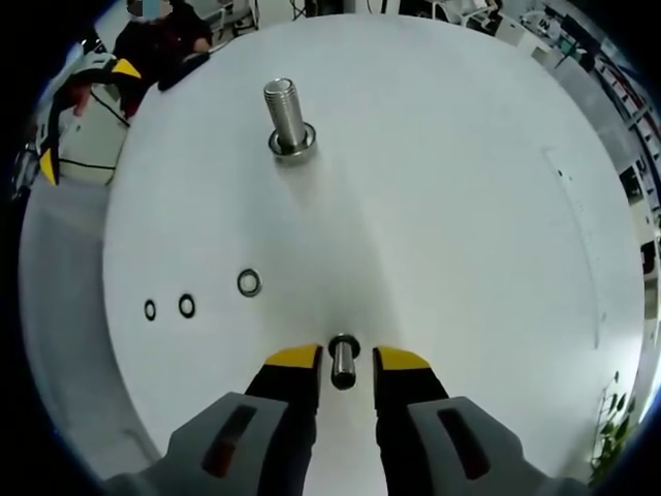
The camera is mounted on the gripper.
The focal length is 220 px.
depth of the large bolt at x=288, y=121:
0.118m
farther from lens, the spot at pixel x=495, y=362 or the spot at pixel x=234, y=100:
the spot at pixel x=234, y=100
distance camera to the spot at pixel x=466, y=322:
0.130m
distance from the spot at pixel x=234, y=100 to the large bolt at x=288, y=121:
0.135m
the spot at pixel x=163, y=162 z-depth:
0.166m
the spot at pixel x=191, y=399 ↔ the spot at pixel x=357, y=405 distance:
0.135m
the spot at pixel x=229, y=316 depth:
0.134m
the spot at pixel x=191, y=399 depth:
0.119m
